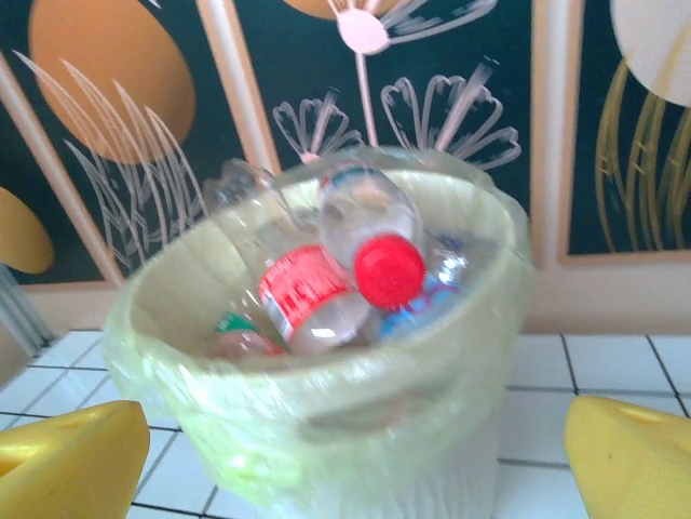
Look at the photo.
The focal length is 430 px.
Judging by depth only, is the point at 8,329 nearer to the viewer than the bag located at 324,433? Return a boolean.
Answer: False
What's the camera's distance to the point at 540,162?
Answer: 48.5 centimeters.
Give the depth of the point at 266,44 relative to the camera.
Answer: 48.4 centimeters.
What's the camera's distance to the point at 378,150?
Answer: 40.8 centimeters.
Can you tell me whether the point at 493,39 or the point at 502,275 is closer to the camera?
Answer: The point at 502,275.
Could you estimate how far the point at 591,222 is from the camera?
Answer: 50.8 centimeters.
